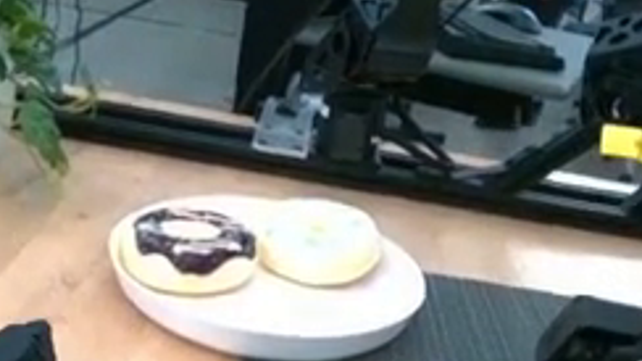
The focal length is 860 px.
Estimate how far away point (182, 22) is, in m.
4.115
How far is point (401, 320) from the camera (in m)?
0.495
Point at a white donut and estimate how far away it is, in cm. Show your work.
Pixel: (319, 243)
Edge pixels: (261, 243), (382, 243)
Size in the image = 382 - 261 = 121 px
Actual size ~ 8.1 cm
Distance from the camera = focal length * actual size / size in the image = 860 * 8.1 / 121 = 57.6 cm
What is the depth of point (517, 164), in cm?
74.7
